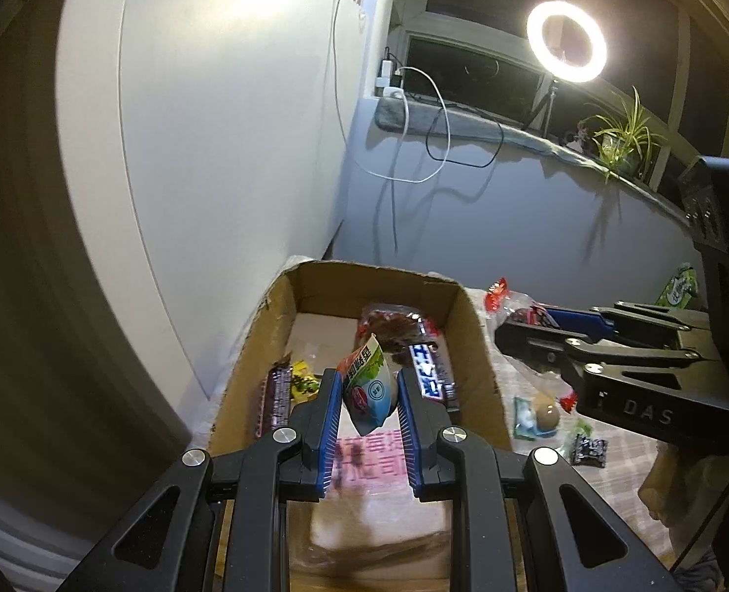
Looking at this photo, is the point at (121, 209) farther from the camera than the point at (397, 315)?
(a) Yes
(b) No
(b) No
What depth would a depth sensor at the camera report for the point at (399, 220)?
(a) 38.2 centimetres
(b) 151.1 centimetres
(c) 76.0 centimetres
(c) 76.0 centimetres
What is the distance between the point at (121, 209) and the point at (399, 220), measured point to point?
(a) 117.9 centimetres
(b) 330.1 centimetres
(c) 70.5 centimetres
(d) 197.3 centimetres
(c) 70.5 centimetres
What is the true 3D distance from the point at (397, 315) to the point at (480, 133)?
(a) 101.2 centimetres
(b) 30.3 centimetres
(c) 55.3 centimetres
(c) 55.3 centimetres
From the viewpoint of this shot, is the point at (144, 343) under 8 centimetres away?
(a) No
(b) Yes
(a) No
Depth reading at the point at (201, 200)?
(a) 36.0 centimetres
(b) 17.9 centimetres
(b) 17.9 centimetres
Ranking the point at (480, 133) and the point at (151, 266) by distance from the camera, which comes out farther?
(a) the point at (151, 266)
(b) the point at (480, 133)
(b) the point at (480, 133)
